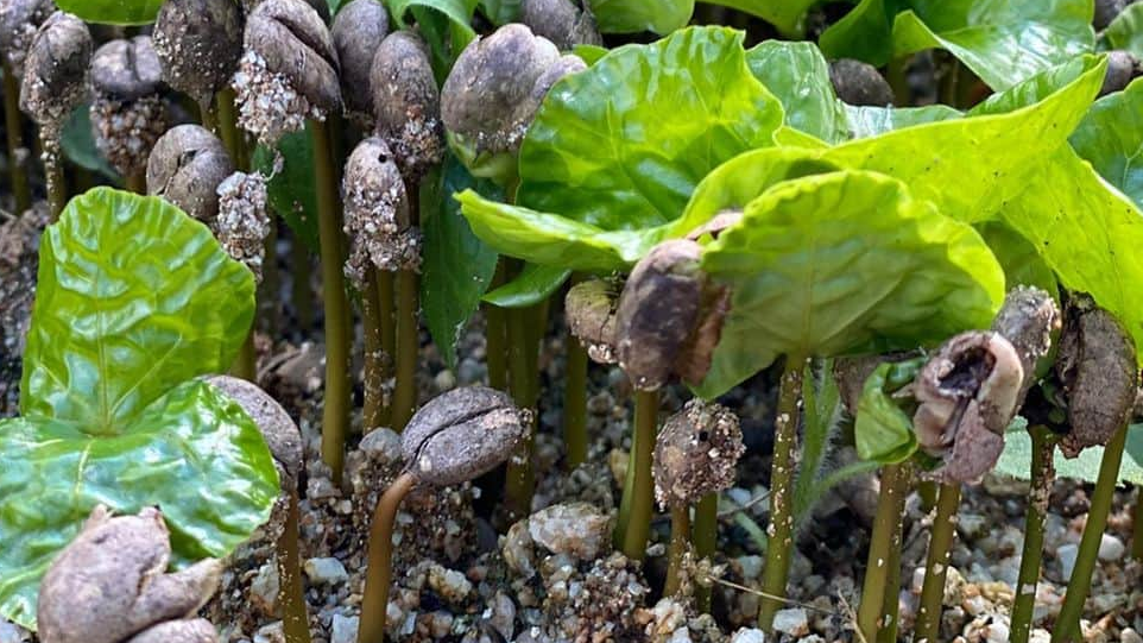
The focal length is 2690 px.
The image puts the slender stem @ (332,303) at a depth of 301 mm.
